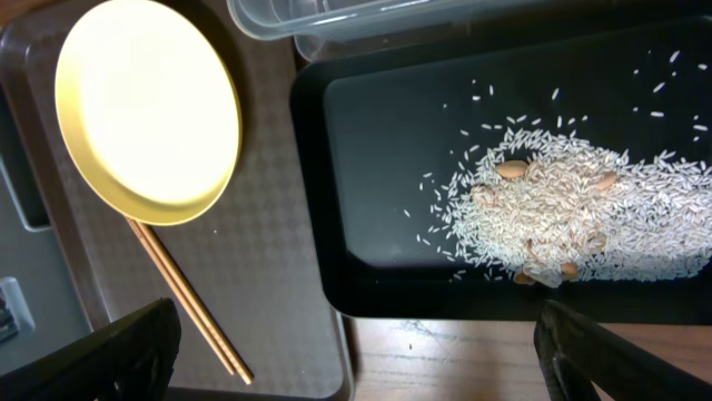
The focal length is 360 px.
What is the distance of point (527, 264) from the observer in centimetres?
26.5

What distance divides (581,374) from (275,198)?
0.261 metres

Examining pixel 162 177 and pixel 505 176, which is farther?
pixel 162 177

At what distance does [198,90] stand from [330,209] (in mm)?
149

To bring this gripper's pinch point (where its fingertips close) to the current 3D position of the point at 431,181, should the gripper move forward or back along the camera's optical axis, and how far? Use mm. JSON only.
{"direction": "forward", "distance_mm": 177}

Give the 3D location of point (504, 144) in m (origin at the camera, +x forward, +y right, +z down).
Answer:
(0.250, 0.105, -0.038)

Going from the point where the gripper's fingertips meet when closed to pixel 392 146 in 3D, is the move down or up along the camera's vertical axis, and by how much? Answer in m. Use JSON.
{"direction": "up", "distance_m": 0.074}

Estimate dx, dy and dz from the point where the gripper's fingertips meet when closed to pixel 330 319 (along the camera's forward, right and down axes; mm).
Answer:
(231, -19, 74)

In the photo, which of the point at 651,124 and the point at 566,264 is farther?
the point at 566,264

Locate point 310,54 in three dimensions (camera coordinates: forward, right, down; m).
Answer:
(0.265, -0.031, -0.107)

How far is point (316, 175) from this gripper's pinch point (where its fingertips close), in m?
0.195

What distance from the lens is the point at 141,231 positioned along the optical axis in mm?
354

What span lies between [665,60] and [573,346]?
226 mm

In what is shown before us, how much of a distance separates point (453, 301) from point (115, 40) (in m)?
0.353

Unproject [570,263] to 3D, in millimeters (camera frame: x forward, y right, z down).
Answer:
(256, 155, 46)

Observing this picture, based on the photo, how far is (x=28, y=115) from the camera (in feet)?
1.161

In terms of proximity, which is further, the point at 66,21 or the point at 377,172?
the point at 66,21

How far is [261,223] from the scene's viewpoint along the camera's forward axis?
0.319 m

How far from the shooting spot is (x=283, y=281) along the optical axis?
32.9 centimetres

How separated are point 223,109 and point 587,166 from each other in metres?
0.275

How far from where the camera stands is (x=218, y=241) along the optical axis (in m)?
0.337

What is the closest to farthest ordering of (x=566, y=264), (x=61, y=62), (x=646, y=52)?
(x=646, y=52) → (x=566, y=264) → (x=61, y=62)

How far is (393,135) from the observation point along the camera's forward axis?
0.885 ft

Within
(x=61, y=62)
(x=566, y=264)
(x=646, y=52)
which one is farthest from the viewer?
(x=61, y=62)

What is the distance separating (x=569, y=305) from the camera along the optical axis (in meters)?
0.252

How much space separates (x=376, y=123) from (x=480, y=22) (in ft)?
0.310

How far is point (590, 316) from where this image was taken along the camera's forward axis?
9.46 inches
